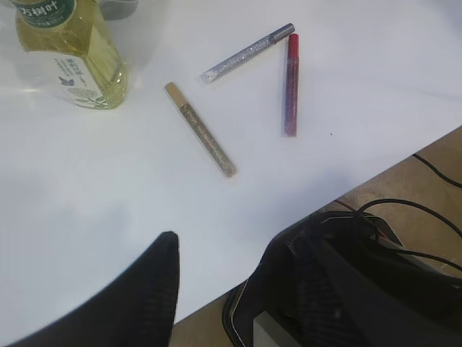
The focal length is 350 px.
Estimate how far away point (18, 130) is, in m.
0.397
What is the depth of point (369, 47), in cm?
45.1
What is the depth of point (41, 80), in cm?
41.1
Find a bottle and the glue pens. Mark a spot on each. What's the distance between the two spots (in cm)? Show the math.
Bottle: at (71, 50), depth: about 28.7 cm
Glue pens: at (200, 130), depth: about 40.6 cm
Gap across the image: about 10.6 cm
Depth gap = 40.6 - 28.7 = 11.9 cm
Total distance = sqrt(gap across the image^2 + depth gap^2) = sqrt(10.6^2 + 11.9^2) = 15.9 cm
